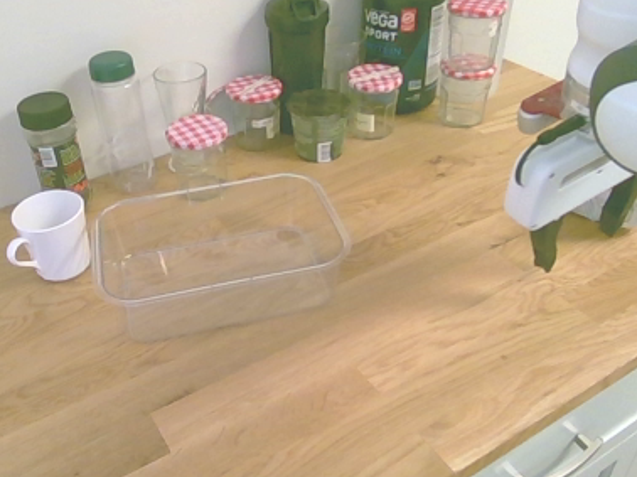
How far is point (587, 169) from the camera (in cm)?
56.5
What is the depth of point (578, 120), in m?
0.538
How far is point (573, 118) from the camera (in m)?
0.540
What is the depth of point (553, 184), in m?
0.550
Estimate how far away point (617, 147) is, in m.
0.417
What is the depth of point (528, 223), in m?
0.569
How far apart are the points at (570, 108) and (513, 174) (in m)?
0.069
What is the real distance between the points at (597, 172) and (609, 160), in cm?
1.5
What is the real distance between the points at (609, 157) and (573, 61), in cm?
9.8
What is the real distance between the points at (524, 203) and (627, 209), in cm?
16.6
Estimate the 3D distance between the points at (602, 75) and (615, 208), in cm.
29.1
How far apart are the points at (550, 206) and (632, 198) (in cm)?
13.4
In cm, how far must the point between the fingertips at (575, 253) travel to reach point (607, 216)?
4.9
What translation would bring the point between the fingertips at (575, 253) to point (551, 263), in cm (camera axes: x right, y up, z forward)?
-4.0, -0.8, -3.4
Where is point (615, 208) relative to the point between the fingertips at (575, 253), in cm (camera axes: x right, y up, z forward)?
3.0, 4.6, -2.1
